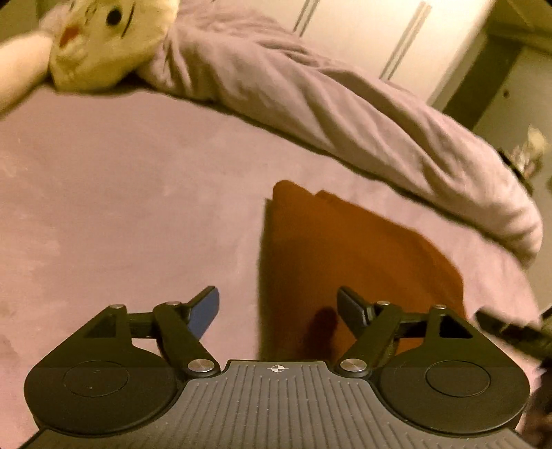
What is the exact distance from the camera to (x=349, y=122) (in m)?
0.423

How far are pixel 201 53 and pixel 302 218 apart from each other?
379 millimetres

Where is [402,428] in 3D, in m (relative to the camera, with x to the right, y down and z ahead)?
(0.026, 0.042, 0.037)

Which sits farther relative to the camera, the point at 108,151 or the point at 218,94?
the point at 218,94

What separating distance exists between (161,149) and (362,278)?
29.4 centimetres

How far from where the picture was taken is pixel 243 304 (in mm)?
218

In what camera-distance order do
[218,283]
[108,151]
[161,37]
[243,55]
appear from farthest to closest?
[243,55], [161,37], [108,151], [218,283]

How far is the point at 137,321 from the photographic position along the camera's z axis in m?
0.083

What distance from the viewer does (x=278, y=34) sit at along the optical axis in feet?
1.833

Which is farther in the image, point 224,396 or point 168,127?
point 168,127

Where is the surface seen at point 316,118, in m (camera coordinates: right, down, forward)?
(0.070, -0.192, 0.423)

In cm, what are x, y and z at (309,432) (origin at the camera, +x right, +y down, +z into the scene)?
(0.7, 4.1, 4.0)

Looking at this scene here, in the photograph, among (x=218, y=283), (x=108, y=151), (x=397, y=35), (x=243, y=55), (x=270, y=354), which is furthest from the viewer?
(x=397, y=35)

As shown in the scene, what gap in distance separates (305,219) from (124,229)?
179 mm

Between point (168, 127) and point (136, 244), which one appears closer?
point (136, 244)

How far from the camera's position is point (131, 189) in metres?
0.253

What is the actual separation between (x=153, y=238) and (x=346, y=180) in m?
0.321

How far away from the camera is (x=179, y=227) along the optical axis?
24.7 cm

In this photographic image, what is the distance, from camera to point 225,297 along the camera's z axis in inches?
8.54

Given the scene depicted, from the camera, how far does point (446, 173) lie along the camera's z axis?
17.14 inches

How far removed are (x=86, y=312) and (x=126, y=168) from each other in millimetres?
183

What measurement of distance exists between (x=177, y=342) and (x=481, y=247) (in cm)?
63.4

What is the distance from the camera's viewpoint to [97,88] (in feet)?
1.140
